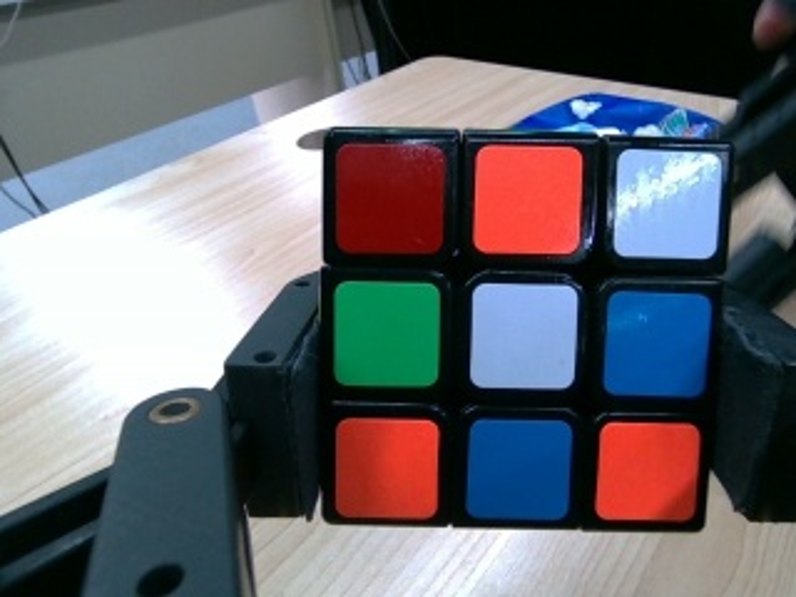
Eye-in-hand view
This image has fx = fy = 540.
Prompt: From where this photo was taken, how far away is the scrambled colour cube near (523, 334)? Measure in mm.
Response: 79 millimeters

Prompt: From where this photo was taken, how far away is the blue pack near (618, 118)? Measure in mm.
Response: 344 millimeters

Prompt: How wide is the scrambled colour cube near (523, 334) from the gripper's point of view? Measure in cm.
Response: 5.8 centimeters

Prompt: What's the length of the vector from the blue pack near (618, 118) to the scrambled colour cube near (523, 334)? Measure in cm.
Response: 30.7 centimeters

